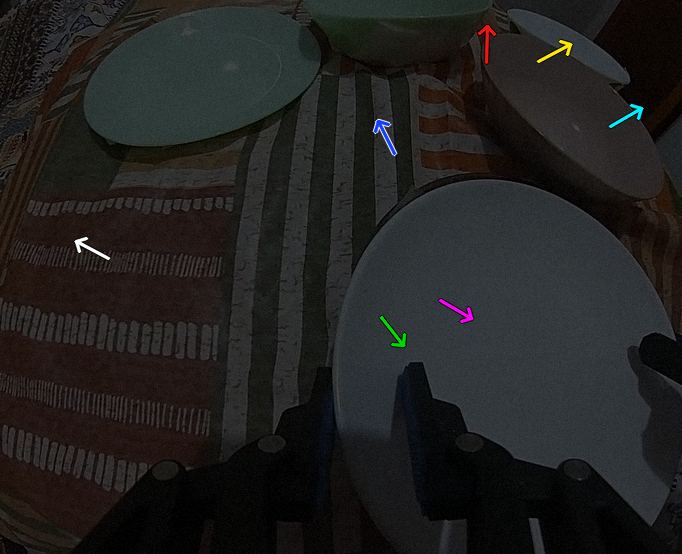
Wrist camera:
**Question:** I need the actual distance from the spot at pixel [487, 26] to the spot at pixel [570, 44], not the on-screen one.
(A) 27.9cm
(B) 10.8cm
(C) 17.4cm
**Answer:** (B) 10.8cm

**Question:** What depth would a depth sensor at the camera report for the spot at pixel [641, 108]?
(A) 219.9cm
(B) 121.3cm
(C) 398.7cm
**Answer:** (B) 121.3cm

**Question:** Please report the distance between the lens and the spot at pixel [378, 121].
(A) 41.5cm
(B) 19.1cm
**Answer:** (B) 19.1cm

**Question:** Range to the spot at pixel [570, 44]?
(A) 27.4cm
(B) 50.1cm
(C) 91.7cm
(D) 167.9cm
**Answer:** (A) 27.4cm

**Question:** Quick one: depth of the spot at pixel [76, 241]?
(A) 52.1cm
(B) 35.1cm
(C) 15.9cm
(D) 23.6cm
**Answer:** (C) 15.9cm

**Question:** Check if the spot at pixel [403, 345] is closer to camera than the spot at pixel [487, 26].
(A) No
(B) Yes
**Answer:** (B) Yes

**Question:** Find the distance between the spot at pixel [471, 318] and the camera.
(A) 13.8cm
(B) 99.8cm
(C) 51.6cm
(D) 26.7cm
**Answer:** (A) 13.8cm

